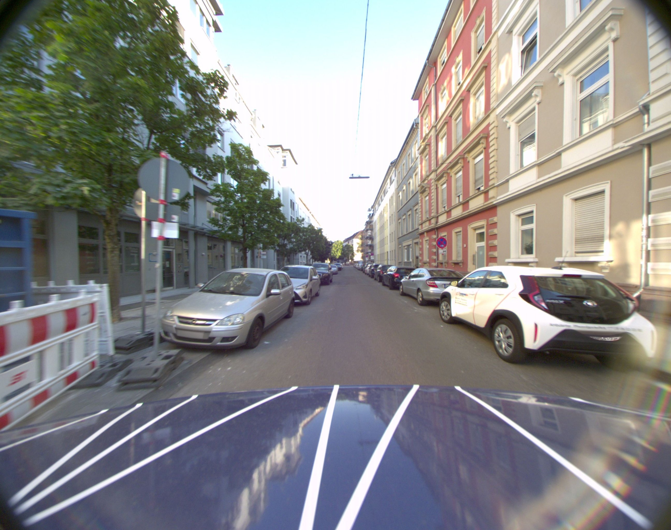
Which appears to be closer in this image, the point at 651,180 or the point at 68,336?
the point at 68,336

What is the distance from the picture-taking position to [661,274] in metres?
4.97

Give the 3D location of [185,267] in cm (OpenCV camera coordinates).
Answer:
(-1037, -3, 1616)

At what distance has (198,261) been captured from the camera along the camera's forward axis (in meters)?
15.5

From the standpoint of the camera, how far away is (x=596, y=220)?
22.1ft

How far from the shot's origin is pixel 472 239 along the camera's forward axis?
13.2m

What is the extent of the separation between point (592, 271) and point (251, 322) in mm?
9165

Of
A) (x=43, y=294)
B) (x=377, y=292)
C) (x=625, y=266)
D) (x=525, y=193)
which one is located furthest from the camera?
(x=377, y=292)

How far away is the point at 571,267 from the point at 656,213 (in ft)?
8.21

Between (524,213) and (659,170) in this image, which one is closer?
(659,170)

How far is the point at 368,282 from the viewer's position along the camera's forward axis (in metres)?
20.3

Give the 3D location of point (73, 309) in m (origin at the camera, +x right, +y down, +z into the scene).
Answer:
(-3.61, 0.57, 3.22)

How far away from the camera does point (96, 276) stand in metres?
9.34

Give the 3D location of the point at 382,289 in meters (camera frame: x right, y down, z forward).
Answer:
(2.83, 1.37, 14.57)

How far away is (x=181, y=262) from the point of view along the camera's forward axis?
52.9 ft

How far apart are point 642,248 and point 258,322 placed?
8725 millimetres

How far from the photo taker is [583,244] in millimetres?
7096

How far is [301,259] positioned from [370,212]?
22.6m

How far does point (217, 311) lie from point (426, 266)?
1886cm

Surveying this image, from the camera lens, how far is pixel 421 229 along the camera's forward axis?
70.5ft

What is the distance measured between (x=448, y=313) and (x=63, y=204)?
785 cm

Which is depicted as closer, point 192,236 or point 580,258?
point 580,258

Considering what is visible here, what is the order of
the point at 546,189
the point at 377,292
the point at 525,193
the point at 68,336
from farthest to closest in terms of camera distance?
the point at 377,292
the point at 525,193
the point at 546,189
the point at 68,336
